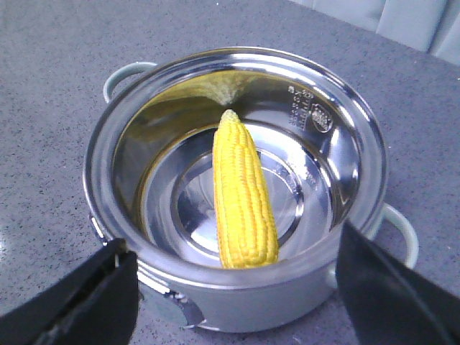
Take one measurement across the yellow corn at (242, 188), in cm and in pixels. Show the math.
True span ≈ 4.8 cm
Edge pixels: (213, 191), (267, 186)
Apparent span = √((267 - 213)² + (191 - 186)²) = 54 px
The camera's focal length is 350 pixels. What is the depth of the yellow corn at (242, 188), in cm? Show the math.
Distance = focal length × true span / apparent span = 350 × 4.8 / 54 = 31.1 cm
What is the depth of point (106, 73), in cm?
54.0
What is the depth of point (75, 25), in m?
0.61
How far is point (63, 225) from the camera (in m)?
0.40
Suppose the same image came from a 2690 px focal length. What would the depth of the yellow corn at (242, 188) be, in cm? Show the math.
Distance = focal length × true span / apparent span = 2690 × 4.8 / 54 = 239.1 cm
